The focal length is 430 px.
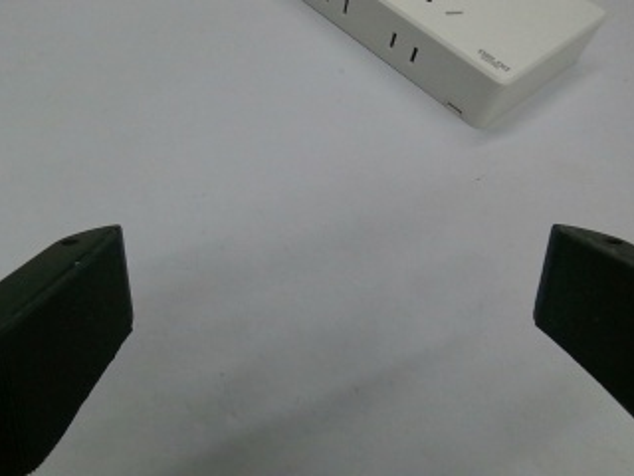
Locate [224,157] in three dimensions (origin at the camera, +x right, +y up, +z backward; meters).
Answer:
(-0.036, 0.031, -0.165)

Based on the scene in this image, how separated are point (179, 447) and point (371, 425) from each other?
5.3 centimetres

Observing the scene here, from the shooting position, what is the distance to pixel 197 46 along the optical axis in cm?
19.7

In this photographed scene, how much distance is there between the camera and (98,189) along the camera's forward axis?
0.15 meters

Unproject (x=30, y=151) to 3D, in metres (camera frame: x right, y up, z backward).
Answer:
(-0.107, 0.032, -0.157)

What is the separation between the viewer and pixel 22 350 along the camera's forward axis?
0.198 ft

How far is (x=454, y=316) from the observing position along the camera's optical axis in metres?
0.14

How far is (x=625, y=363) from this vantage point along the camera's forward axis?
0.07 meters

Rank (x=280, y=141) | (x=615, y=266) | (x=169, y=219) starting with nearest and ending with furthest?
1. (x=615, y=266)
2. (x=169, y=219)
3. (x=280, y=141)

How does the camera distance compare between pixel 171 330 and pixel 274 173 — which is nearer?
pixel 171 330

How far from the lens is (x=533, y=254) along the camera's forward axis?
0.16 meters

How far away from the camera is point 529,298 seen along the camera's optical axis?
148 mm

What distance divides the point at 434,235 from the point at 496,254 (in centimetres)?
2.3

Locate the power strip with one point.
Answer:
(480, 54)

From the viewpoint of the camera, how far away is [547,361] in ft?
0.45

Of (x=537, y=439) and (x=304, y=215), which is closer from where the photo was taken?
(x=537, y=439)

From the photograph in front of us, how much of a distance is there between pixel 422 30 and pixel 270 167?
0.09 meters

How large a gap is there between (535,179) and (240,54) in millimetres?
140
